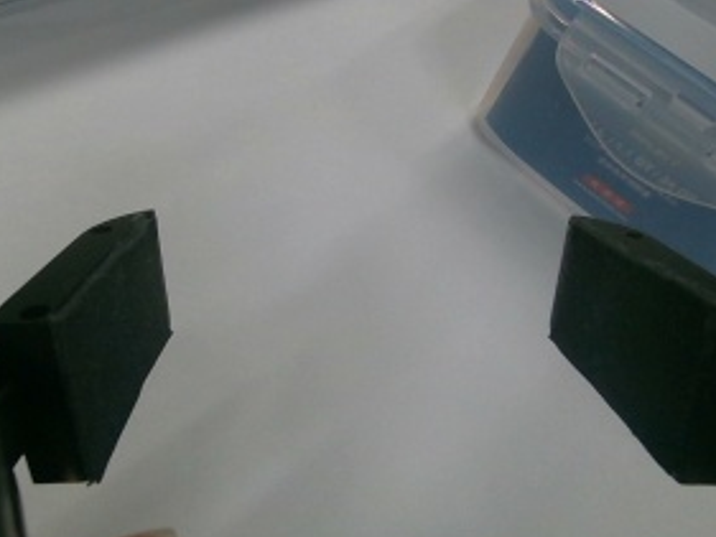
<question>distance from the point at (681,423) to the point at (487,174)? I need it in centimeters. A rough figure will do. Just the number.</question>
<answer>15</answer>
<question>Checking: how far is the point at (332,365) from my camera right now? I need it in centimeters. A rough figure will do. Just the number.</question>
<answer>16</answer>
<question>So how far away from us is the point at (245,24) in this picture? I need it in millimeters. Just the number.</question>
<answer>224</answer>
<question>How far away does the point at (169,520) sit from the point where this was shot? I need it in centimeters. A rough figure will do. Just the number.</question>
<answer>13</answer>
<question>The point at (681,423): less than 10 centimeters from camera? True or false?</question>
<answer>True</answer>
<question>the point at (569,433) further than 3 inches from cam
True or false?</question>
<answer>True</answer>
